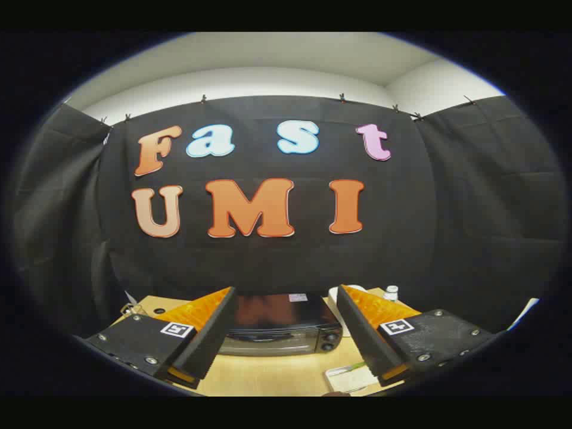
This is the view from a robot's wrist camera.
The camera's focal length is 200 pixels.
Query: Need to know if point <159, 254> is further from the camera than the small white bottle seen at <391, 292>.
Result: yes
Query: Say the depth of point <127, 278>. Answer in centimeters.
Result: 72.5 centimeters
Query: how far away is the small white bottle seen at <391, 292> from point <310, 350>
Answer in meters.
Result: 0.348 meters
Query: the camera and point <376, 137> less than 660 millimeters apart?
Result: no
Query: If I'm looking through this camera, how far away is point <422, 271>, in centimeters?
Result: 87.0 centimeters
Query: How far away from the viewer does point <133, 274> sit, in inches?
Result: 28.9 inches
